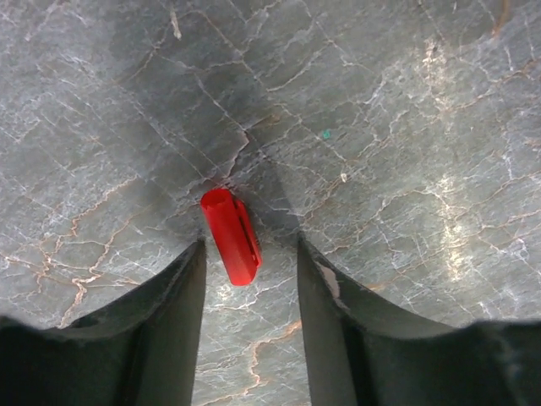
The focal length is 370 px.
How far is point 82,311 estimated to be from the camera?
0.566 feet

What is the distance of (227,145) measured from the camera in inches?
4.73

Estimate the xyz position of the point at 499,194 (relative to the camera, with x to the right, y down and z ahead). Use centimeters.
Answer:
(8.4, -0.3, 13.7)

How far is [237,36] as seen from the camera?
100 millimetres

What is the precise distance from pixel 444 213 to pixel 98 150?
0.418ft

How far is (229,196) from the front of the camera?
0.128 metres

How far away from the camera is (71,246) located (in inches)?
5.75

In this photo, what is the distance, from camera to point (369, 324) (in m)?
0.071

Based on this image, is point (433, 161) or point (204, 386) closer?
point (433, 161)

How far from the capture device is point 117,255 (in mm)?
150

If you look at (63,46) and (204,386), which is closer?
(63,46)

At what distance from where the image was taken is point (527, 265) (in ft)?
0.528

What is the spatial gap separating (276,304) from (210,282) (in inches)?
1.33

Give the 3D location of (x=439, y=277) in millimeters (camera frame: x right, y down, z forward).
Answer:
(74, 33, 164)

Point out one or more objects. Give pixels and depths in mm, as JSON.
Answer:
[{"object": "red marker cap", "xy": [229, 234], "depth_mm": 133}]

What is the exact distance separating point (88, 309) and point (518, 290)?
0.203m

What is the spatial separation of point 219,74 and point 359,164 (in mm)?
55

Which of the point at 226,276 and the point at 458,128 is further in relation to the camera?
the point at 226,276
